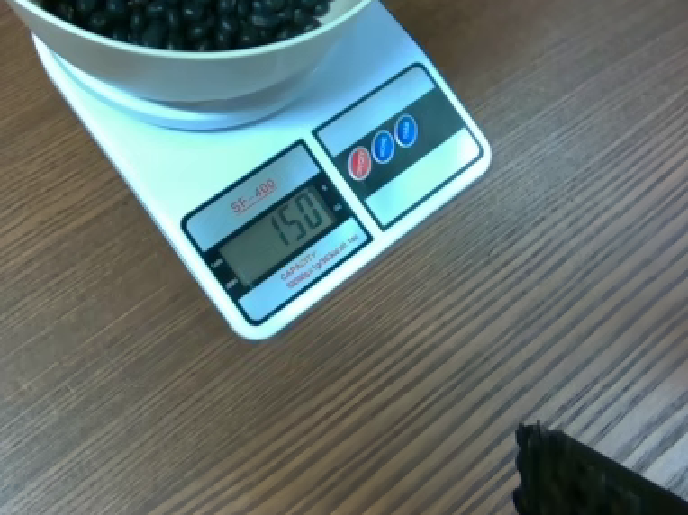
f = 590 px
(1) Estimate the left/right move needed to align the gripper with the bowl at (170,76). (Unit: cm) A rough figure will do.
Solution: left 3cm
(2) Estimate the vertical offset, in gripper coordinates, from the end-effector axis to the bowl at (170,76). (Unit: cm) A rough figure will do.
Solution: up 4cm
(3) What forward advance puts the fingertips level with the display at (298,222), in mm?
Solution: 162mm
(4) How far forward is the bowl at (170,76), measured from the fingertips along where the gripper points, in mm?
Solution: 116mm
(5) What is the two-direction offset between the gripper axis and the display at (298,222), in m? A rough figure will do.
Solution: right 0.02m and down 0.03m
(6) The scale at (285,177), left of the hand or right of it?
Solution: right
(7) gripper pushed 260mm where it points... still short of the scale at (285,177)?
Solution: no
